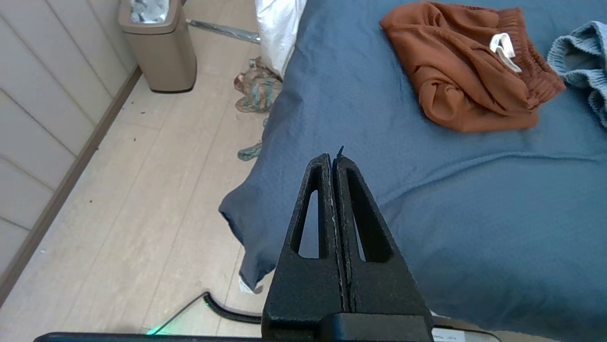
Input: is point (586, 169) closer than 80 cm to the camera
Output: Yes
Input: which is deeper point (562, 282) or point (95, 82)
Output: Point (95, 82)
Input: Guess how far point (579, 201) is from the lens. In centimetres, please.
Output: 37.7 cm
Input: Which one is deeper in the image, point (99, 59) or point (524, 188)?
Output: Point (99, 59)
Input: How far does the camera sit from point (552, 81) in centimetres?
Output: 40.7 cm
